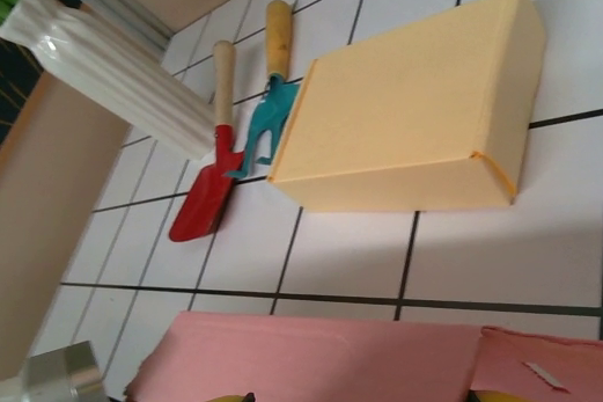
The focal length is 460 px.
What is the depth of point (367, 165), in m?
0.245
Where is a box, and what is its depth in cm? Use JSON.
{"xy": [410, 119], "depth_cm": 23.8}
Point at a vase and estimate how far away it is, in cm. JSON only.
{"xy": [75, 46], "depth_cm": 35.8}
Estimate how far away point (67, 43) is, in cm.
35.4
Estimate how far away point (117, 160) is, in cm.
62.2
